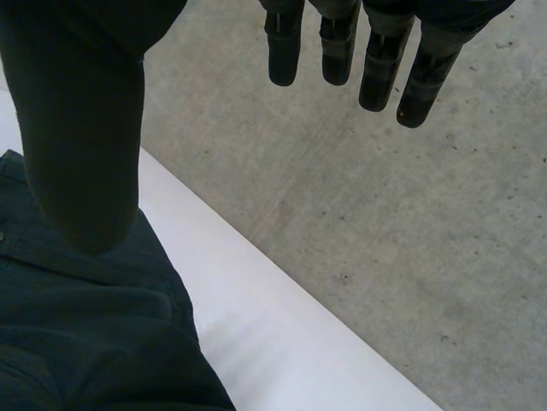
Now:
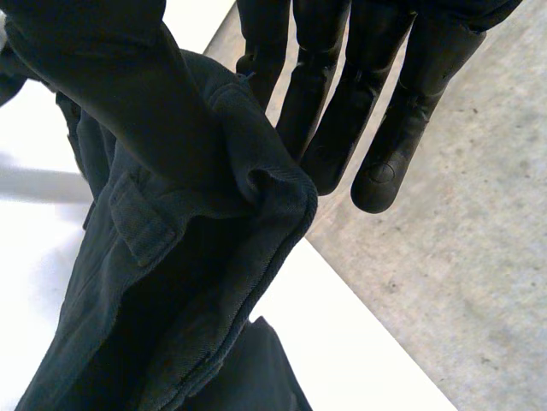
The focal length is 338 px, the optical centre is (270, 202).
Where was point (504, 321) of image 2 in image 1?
[456, 294]
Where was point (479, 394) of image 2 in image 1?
[442, 373]
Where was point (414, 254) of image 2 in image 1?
[361, 241]
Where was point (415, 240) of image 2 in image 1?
[360, 226]
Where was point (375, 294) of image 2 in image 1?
[329, 289]
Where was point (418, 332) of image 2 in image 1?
[376, 321]
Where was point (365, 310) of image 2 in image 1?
[321, 307]
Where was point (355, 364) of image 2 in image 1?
[313, 365]
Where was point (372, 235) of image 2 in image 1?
[317, 228]
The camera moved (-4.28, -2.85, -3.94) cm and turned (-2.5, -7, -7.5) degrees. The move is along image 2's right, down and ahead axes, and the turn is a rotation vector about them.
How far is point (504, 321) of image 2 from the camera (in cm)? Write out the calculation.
Same point in image 1: (456, 294)
Lens distortion: small
With the camera's turn undone = (456, 294) rotated by (2.5, 7, 7.5) degrees = (497, 312)
Parallax in y = 312 − 321 = -9 px, too small to triangulate
Depth ≈ 60.1 cm
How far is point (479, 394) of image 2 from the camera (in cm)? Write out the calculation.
Same point in image 1: (442, 373)
Lens distortion: small
With the camera's turn undone = (442, 373) rotated by (2.5, 7, 7.5) degrees = (468, 390)
Parallax in x = 468 − 479 = -11 px
Pixels from centre = 468 − 270 = 198 px
Depth = (focal length × move right − pixels from centre × move ahead) / parallax = (338 × (-4.28) − 198 × (-3.94)) / (-11) = (-1446.64 − (-780.12)) / (-11) = -666.52 / (-11) = 60.6 cm
